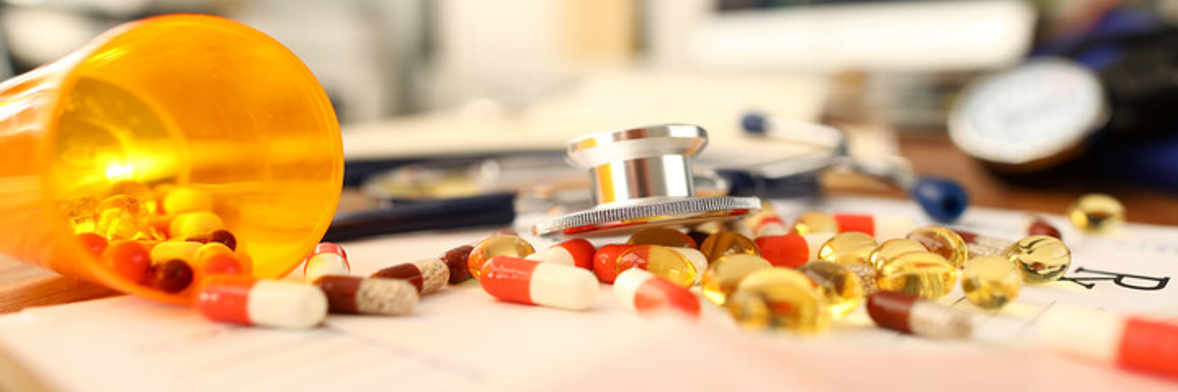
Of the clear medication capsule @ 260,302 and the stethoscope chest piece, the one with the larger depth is the stethoscope chest piece.
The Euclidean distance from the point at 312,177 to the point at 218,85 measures 2.8 centimetres.
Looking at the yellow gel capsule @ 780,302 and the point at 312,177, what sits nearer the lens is the yellow gel capsule @ 780,302.
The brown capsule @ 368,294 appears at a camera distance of 15.4 centimetres.
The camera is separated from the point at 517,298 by 16.4 centimetres.
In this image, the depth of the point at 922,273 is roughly 16.2 centimetres.
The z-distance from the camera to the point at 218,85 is 19.4 centimetres.
